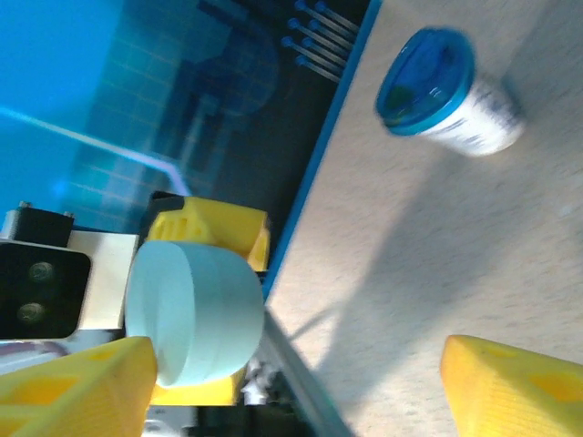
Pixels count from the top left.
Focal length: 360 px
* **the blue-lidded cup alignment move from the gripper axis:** 111 mm right and 37 mm up
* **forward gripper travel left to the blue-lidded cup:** 234 mm
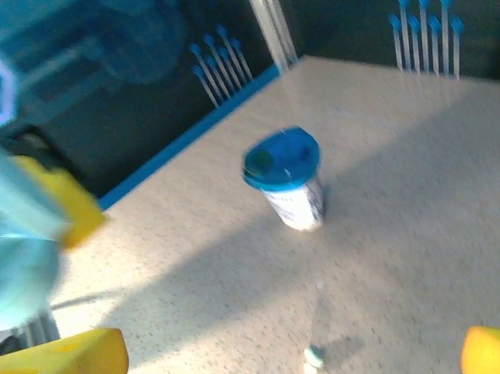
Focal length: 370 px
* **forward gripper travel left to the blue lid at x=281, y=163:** 343 mm
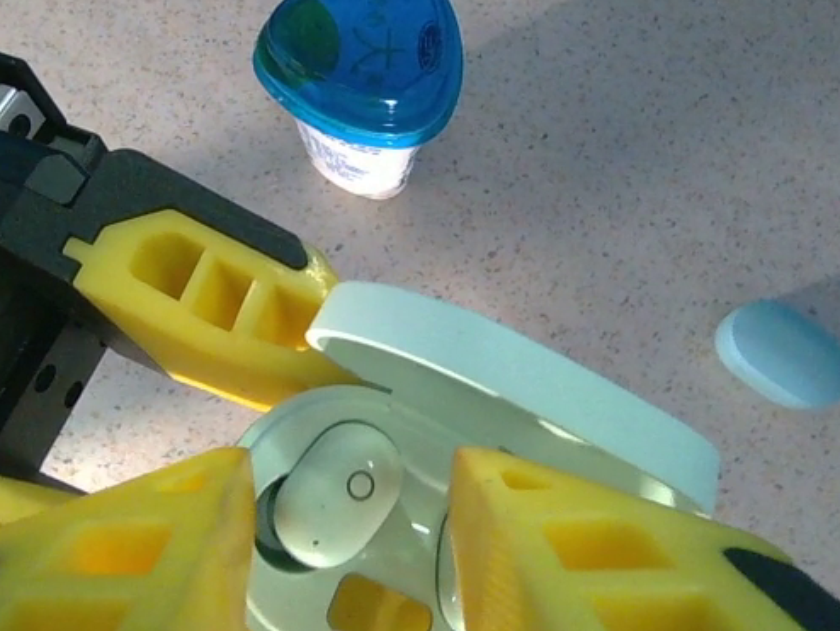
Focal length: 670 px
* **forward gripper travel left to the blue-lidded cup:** 247 mm
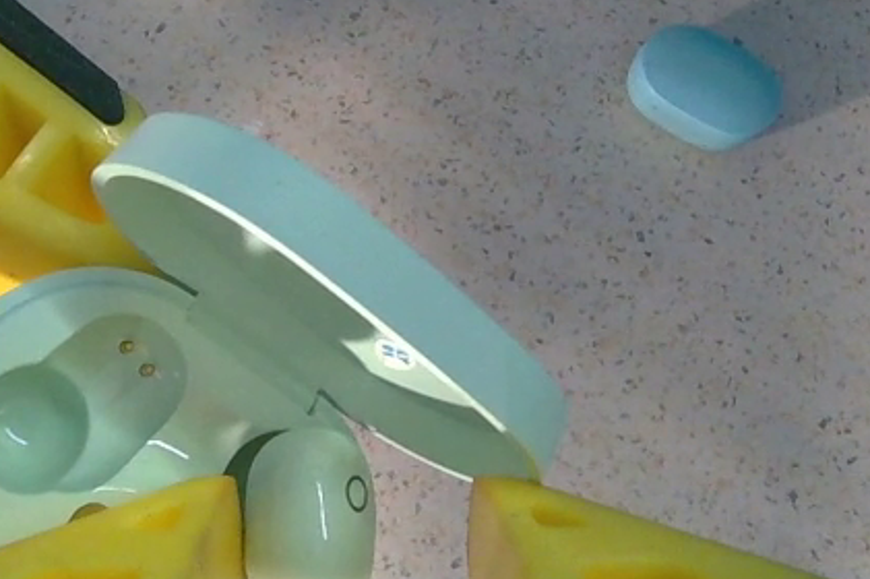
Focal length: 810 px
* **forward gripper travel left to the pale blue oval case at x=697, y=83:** 247 mm
